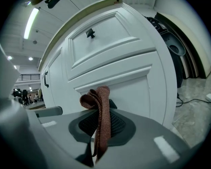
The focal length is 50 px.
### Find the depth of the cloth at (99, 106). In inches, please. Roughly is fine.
3

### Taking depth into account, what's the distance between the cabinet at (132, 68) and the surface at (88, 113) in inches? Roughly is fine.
5

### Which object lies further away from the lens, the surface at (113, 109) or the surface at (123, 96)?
surface at (123, 96)

